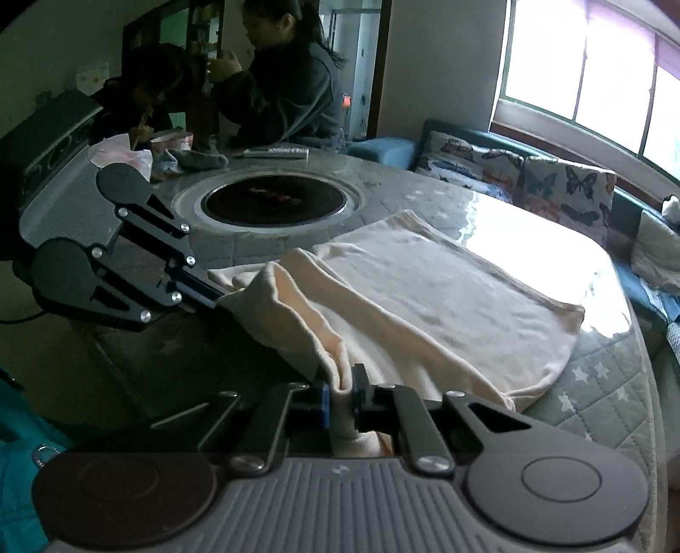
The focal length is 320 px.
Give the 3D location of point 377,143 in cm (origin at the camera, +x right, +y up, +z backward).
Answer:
(18.6, 77.4, -146.2)

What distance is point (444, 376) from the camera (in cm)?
19.0

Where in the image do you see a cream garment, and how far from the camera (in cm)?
(425, 298), 29.0 cm

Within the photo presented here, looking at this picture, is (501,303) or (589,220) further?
(589,220)

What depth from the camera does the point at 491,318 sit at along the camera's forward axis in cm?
27.5

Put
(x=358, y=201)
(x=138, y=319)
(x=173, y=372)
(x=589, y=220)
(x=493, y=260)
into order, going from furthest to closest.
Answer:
(x=589, y=220) > (x=358, y=201) > (x=493, y=260) > (x=173, y=372) > (x=138, y=319)

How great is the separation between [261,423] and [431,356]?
0.16 meters

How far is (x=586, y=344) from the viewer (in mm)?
262

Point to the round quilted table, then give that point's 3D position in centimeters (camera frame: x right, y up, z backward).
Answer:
[595, 383], at (24.4, -8.3, -22.0)

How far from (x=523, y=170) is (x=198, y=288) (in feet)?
6.03

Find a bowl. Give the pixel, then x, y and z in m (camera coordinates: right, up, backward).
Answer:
(170, 138), at (-0.418, 0.388, -0.624)

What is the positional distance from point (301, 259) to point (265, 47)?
836 mm

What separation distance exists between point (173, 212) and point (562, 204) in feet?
6.09

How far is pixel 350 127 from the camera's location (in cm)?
365.0

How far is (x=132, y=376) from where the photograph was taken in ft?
0.63

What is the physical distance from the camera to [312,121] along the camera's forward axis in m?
0.87

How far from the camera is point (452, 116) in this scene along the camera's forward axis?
167.4 cm

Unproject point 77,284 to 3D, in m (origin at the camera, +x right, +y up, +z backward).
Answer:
(-0.150, 0.007, -0.134)

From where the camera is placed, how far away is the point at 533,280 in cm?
35.0

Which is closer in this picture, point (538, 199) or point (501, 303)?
point (501, 303)
